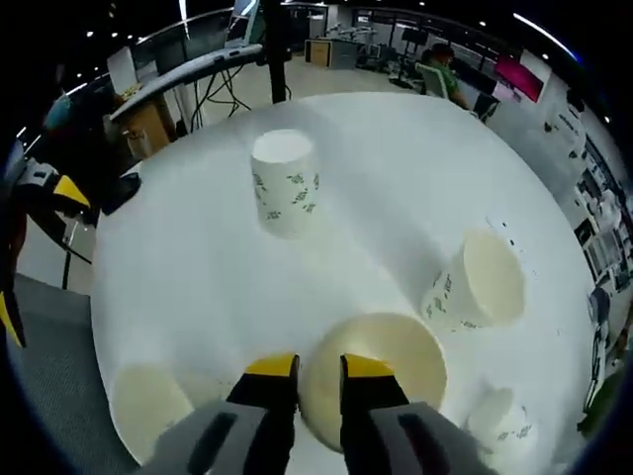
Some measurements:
(1) I'd like the distance from the camera to the spot at pixel (336, 317). [centimetres]
Solution: 17.3 cm
(2) Can you tell how far the spot at pixel (364, 194) is from the camera in centimetres?
Solution: 24.3 cm
(3) Which is nearer in depth, the spot at pixel (310, 286) or the spot at pixel (377, 95)?
Solution: The spot at pixel (310, 286)
(4) Compared with the spot at pixel (390, 90), is the spot at pixel (219, 396) farther from the camera? Write 1 for yes and 0 for no.
Solution: 0
(5) Please report the distance between the lens and the spot at pixel (325, 76). [centimetres]
Solution: 252.5 cm
(6) distance the spot at pixel (310, 286) and the spot at pixel (377, 95)
[centimetres]
Solution: 57.9 cm
